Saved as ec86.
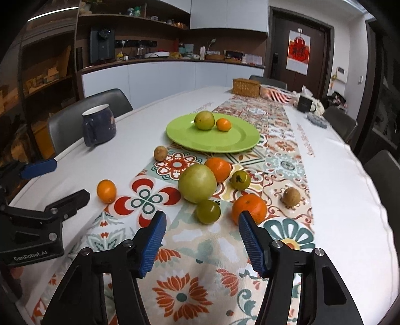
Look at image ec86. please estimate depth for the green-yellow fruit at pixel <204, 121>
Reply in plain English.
The z-distance from the camera to the green-yellow fruit at pixel <204, 121> is 34.5 centimeters.
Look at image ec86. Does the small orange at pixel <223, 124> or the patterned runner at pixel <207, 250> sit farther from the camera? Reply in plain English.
Of the pair the small orange at pixel <223, 124> and the patterned runner at pixel <207, 250>, the one farther out is the small orange.
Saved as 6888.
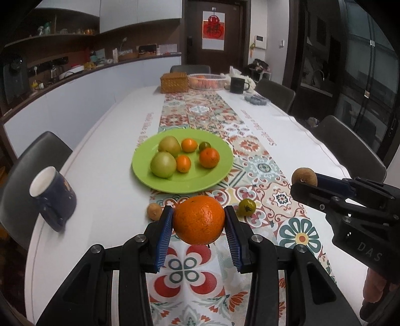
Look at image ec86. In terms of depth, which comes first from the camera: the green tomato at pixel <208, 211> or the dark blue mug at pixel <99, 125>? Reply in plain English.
In the comparison between the green tomato at pixel <208, 211> and the dark blue mug at pixel <99, 125>, the closer to the camera is the green tomato.
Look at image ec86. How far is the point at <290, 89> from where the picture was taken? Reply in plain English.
The camera is separated from the point at <290, 89> by 179.7 centimeters.
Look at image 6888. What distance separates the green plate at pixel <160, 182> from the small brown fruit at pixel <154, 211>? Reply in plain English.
The green plate at pixel <160, 182> and the small brown fruit at pixel <154, 211> sit about 6.7 centimeters from each other.
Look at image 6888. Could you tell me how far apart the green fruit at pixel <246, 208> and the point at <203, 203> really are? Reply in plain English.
The point at <203, 203> lies at a distance from the green fruit at pixel <246, 208> of about 14.4 centimeters.
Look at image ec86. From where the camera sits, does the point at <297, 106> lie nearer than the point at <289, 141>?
No
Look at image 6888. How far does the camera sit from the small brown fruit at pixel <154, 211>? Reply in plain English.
From where the picture was taken, the small brown fruit at pixel <154, 211> is about 22.2 centimeters away.
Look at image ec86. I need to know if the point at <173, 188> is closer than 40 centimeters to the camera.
Yes
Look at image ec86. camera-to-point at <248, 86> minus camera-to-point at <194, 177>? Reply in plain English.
The point at <248, 86> sits deeper in the scene than the point at <194, 177>, by 59.8 centimeters.
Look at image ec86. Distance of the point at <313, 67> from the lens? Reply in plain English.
The distance from the camera to the point at <313, 67> is 141.1 centimeters.
